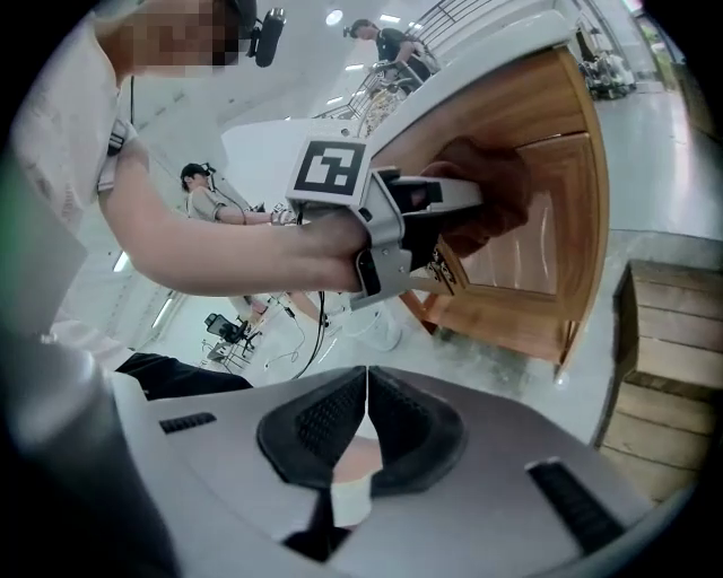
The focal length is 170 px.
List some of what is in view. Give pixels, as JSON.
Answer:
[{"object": "wooden cabinet door", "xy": [552, 215]}]

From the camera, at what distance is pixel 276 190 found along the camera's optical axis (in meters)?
2.767

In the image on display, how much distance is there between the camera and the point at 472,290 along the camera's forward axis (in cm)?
32.6

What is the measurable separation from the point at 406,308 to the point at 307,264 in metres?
0.954

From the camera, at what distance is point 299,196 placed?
119 mm

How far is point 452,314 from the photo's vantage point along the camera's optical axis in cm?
64.4

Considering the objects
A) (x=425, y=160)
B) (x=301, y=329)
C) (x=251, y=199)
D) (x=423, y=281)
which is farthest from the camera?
(x=251, y=199)

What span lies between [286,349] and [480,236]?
88.24 inches

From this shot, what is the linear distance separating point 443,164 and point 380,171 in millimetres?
79

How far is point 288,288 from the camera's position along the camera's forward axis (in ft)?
0.490

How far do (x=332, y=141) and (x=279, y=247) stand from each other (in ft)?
0.328

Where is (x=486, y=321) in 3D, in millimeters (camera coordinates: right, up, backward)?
(421, -124, -523)

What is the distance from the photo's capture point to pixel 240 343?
3158 mm

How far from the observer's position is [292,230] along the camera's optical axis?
142 millimetres

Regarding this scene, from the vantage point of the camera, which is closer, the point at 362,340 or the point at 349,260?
the point at 349,260

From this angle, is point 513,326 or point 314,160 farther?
point 513,326

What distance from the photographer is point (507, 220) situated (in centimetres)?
14.8

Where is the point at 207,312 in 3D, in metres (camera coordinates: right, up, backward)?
(-3.679, -0.608, -3.103)
